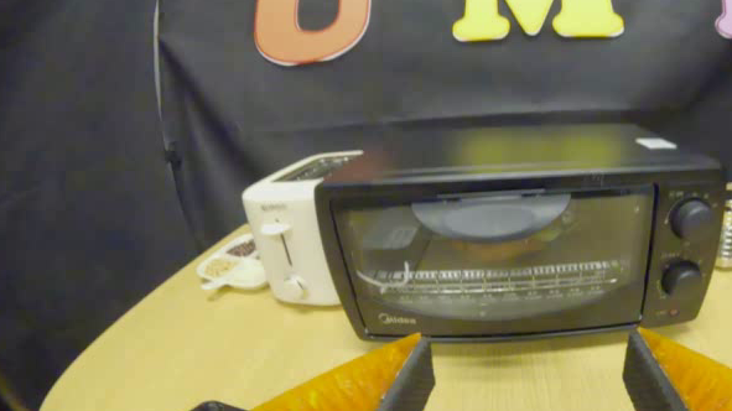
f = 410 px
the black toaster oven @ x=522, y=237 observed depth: 10.6 inches.
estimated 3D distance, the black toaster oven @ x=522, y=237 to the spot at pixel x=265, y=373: 10.6 inches.
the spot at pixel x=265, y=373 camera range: 13.4 inches.
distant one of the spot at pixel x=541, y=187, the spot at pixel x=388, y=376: The spot at pixel x=541, y=187.
